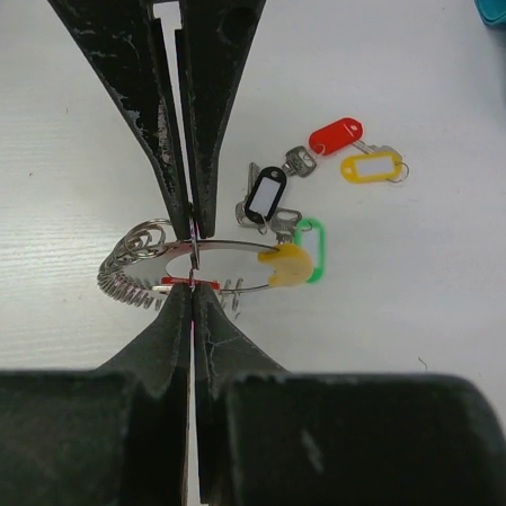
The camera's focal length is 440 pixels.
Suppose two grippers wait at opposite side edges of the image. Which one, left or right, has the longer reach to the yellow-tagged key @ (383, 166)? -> left
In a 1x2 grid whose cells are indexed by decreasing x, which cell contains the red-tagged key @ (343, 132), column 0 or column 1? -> column 0
